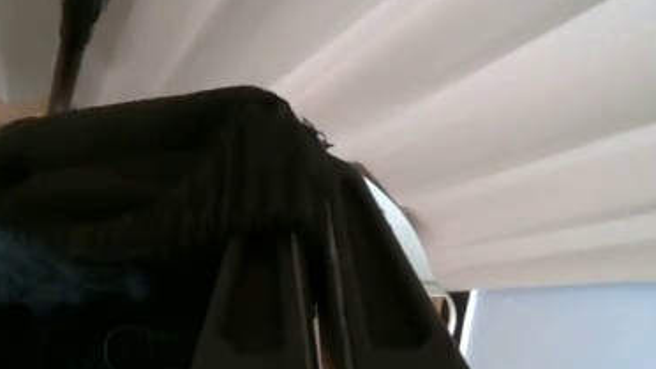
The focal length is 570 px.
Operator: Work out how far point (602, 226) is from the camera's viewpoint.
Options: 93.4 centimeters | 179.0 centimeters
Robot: 93.4 centimeters
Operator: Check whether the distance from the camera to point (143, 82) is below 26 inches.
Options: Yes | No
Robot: No
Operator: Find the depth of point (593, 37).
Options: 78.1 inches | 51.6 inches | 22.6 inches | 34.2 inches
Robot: 22.6 inches
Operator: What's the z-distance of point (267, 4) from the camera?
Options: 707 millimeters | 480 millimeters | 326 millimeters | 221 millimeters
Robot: 707 millimeters
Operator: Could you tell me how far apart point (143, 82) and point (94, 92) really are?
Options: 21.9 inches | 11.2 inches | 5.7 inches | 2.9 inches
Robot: 5.7 inches
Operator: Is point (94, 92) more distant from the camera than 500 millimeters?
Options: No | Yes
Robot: Yes
